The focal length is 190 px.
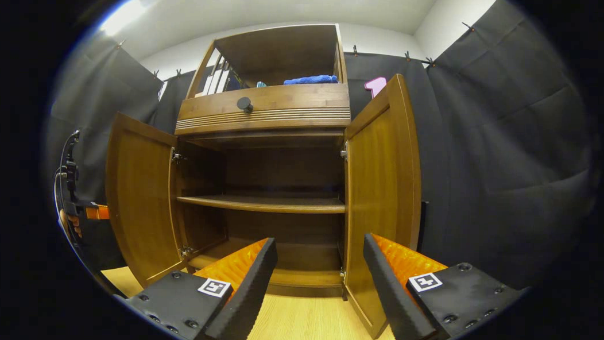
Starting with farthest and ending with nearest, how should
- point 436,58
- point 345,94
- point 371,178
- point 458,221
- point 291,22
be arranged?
point 291,22, point 436,58, point 458,221, point 345,94, point 371,178

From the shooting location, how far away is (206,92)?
0.603 m

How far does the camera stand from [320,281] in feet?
1.647

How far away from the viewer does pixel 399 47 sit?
1.558 metres

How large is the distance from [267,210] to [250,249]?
0.354m

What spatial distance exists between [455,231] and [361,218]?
85.4cm

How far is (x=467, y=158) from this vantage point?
2.260 ft

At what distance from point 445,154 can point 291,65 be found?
1079 millimetres

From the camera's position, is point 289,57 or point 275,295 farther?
point 289,57

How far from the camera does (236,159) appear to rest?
33.27 inches

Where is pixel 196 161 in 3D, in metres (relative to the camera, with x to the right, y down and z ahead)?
(-0.414, -0.033, 0.632)

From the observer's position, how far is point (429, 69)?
3.041 feet

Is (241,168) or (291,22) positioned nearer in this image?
(241,168)

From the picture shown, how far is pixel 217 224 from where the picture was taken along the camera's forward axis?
745mm

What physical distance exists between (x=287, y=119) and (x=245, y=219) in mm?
596

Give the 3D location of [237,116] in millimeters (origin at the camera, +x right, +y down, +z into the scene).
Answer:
(-192, -173, 495)

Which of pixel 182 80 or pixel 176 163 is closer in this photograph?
pixel 176 163

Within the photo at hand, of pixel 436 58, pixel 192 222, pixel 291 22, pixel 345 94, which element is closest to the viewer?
pixel 345 94

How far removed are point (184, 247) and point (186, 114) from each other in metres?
0.524

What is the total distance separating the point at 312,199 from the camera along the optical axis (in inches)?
28.10

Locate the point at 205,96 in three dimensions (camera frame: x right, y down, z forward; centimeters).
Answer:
(-33.5, -27.8, 52.0)

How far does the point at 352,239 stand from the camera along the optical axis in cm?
41.2

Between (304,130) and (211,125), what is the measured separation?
0.285 metres
